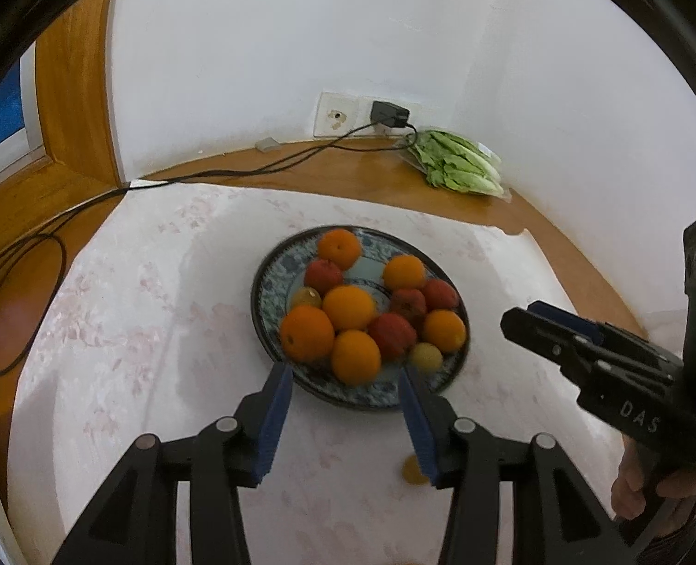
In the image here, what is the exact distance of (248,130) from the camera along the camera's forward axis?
1.253 feet

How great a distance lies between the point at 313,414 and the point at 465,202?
1.360ft

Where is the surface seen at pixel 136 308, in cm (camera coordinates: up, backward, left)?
(-1.8, -17.7, 16.6)

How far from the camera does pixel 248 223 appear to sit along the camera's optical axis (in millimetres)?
275

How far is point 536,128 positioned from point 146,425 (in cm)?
80.2

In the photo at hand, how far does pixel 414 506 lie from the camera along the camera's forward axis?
0.134m

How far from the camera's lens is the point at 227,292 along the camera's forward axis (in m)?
0.211

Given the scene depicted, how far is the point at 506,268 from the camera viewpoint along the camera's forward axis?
1.063 feet

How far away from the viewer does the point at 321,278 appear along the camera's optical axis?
0.667 feet

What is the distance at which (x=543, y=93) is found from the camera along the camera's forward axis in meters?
0.420

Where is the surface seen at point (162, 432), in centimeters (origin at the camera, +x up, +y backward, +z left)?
(-9.1, -12.8, 11.4)

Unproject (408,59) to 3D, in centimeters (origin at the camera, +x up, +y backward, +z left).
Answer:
(45.8, -43.7, -12.6)

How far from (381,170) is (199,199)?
0.939ft

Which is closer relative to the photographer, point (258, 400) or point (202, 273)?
point (258, 400)

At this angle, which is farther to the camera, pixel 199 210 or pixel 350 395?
pixel 199 210

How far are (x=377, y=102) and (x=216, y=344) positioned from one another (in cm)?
50.8

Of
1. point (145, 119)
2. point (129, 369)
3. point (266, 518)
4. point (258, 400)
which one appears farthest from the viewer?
point (145, 119)

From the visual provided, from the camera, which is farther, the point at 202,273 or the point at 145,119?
the point at 145,119

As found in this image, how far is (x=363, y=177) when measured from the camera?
1.324ft

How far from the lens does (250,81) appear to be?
1.045 ft

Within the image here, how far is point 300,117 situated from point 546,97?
21.59 inches

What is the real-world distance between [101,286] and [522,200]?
75.9cm

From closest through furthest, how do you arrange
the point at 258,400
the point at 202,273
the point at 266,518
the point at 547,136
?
1. the point at 258,400
2. the point at 266,518
3. the point at 202,273
4. the point at 547,136
